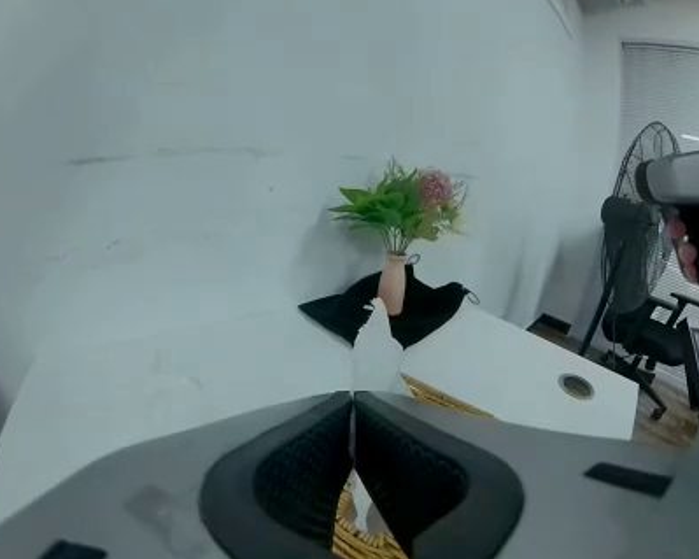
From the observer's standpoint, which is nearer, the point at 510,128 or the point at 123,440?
the point at 123,440

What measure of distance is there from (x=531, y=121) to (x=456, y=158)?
0.625m

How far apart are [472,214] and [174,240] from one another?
0.844 metres

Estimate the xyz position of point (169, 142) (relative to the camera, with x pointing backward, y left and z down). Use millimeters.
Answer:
(-320, 271, -203)

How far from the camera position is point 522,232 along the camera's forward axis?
3.792ft

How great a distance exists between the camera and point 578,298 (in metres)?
1.757

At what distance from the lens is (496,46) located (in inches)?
25.13

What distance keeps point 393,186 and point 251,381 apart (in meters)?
0.403

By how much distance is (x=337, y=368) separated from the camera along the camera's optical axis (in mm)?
393

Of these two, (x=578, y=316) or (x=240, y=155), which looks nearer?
(x=240, y=155)

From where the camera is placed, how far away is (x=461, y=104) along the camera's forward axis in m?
0.633

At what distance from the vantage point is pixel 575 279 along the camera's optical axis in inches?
68.70

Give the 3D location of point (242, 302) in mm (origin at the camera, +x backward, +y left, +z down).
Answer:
(-485, 204, 45)

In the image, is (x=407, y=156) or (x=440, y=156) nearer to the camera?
(x=407, y=156)

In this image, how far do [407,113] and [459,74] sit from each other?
25.9 cm

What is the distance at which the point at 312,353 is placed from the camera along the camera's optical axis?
42.3cm

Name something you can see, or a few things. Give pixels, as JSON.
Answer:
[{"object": "tissue", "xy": [375, 339]}]

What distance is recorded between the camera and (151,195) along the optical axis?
0.332 meters
